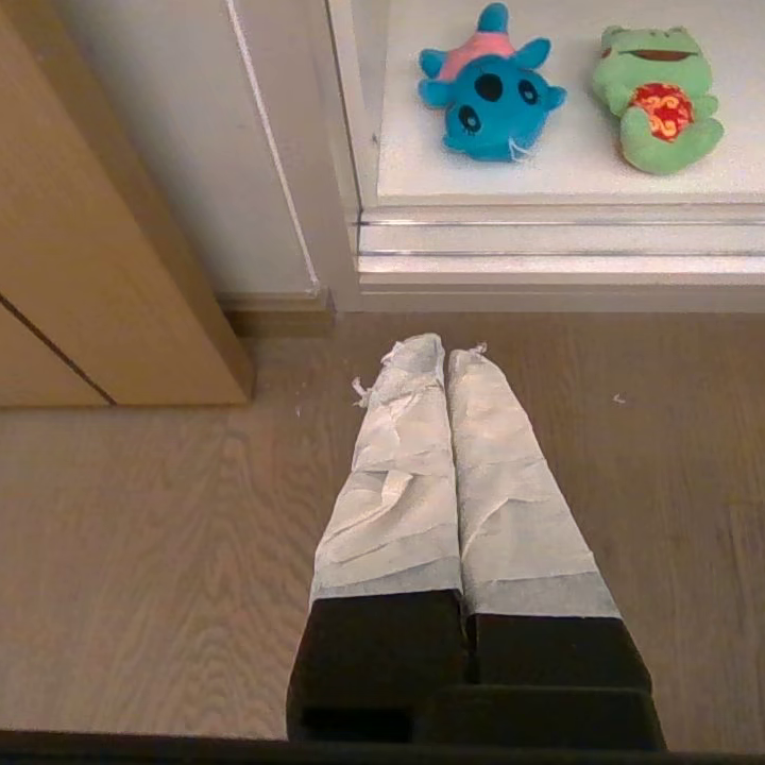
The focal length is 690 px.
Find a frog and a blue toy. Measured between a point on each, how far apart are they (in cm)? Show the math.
Frog: pixel (652, 72), depth ≈ 77.4 cm
Blue toy: pixel (496, 97), depth ≈ 78.7 cm
Offset across the image ≈ 17.7 cm
Depth offset = 78.7 - 77.4 = 1.3 cm
Total distance = √(offset across the image² + depth offset²) = √(17.7² + 1.3²) = 17.7 cm
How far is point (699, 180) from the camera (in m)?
0.81
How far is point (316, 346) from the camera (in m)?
0.86
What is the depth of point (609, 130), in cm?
84.4
